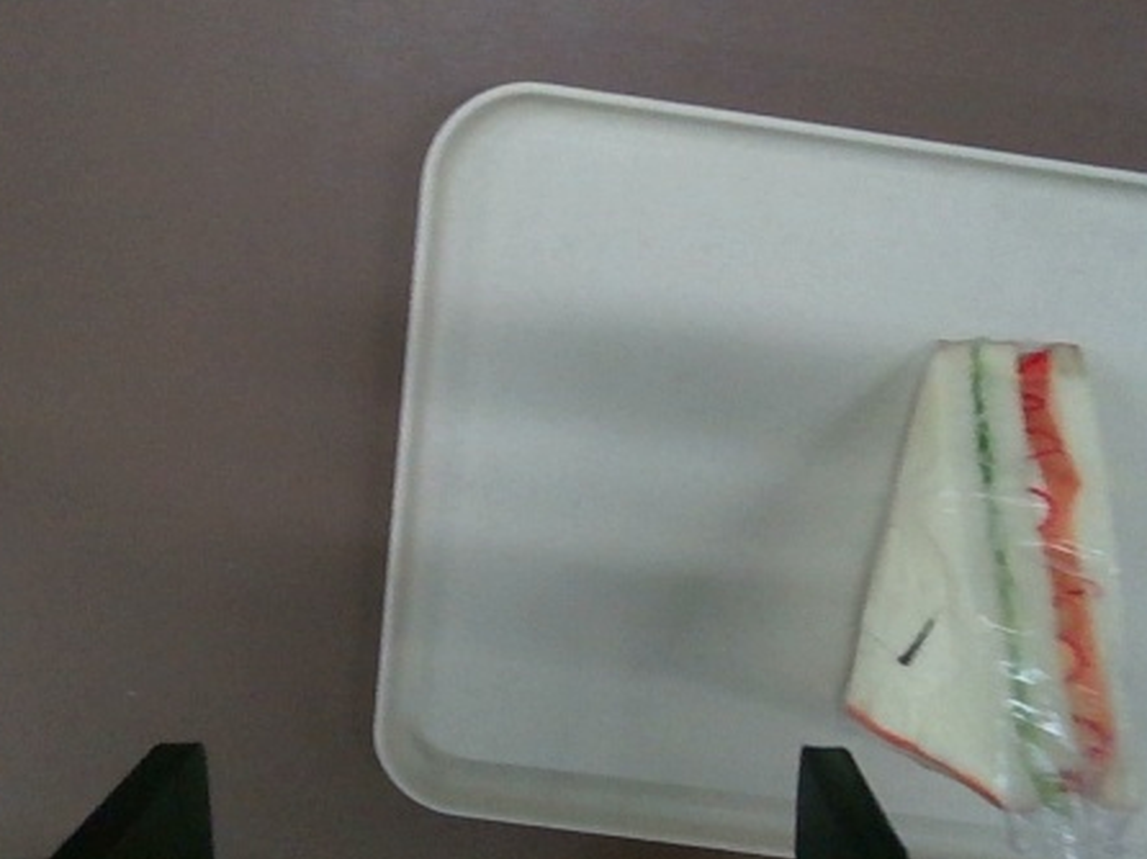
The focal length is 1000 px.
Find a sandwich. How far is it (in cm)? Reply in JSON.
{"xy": [1004, 582], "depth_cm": 28.7}
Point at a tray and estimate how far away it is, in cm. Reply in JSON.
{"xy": [631, 453], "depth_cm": 34.9}
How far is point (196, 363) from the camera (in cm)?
34.7
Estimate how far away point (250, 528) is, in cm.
36.4
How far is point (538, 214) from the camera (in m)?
0.326
